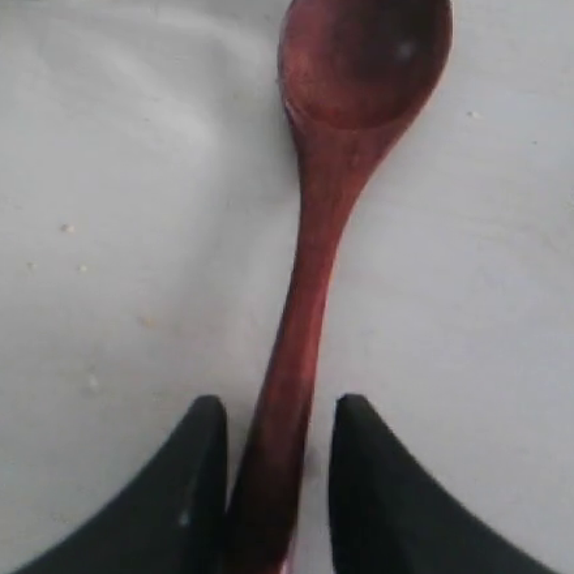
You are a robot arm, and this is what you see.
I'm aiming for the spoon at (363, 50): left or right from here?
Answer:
Right!
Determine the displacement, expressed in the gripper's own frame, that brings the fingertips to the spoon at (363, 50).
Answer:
Right: 0.8 inches, up: 2.6 inches, forward: 2.6 inches
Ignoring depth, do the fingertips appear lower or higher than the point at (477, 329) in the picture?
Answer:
Lower
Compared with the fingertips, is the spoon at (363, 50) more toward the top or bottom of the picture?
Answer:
Top
